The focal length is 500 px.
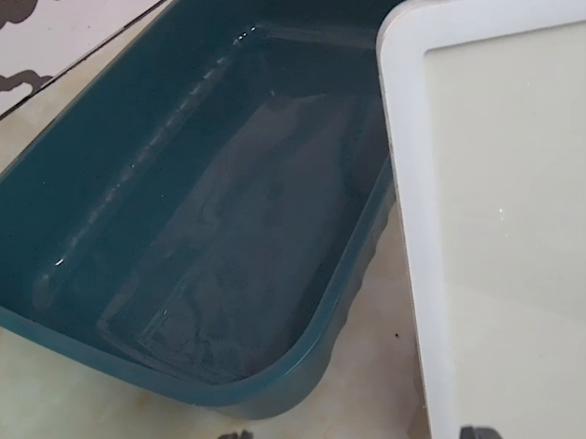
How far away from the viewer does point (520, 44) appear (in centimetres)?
11.2

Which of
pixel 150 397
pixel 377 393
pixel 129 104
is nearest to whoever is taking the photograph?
pixel 377 393

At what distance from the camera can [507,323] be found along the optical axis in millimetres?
158

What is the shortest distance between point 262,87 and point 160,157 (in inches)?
4.16

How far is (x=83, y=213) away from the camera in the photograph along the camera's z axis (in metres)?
0.399

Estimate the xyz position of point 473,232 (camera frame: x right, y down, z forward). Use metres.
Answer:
(0.053, 0.003, 0.141)

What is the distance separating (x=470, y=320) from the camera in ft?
0.519

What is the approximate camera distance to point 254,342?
12.30 inches

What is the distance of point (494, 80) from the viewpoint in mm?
117

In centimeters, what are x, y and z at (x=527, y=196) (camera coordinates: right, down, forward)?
(6.6, -0.6, 13.3)

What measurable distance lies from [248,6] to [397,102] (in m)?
0.403

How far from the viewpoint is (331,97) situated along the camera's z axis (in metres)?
0.425

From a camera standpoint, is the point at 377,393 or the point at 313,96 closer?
the point at 377,393

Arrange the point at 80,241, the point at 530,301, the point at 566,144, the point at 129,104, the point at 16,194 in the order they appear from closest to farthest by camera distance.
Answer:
the point at 566,144 < the point at 530,301 < the point at 16,194 < the point at 80,241 < the point at 129,104

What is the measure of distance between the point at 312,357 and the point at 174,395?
0.197ft

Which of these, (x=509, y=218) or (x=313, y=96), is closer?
(x=509, y=218)

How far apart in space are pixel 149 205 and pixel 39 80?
27.7cm

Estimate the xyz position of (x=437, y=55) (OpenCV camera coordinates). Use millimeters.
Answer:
(35, -37, 116)

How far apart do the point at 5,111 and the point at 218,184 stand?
308 millimetres

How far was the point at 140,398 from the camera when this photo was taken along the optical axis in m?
0.309

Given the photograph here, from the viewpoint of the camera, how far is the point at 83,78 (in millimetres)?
544

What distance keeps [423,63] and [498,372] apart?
0.108 metres

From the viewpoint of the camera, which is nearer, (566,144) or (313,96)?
(566,144)
